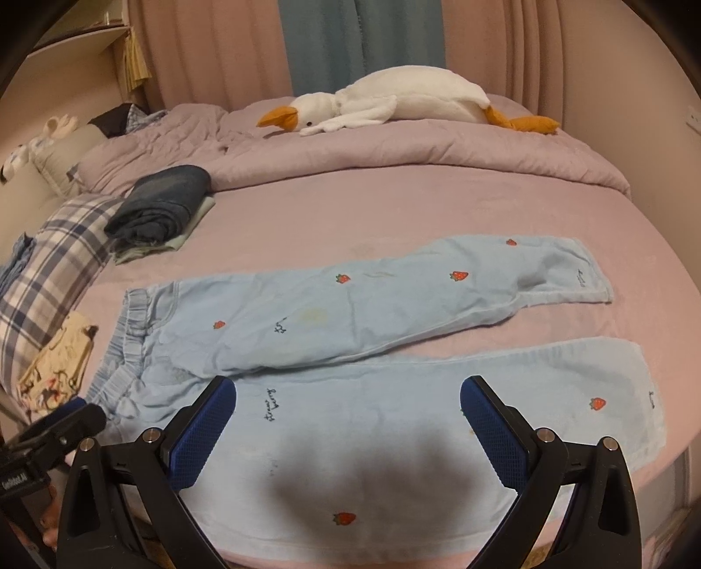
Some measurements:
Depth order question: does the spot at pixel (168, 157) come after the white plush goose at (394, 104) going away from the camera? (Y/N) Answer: Y.
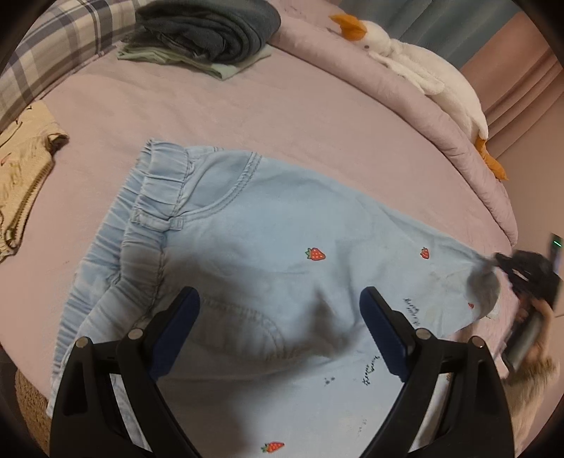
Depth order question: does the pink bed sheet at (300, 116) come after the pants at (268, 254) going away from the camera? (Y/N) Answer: Y.
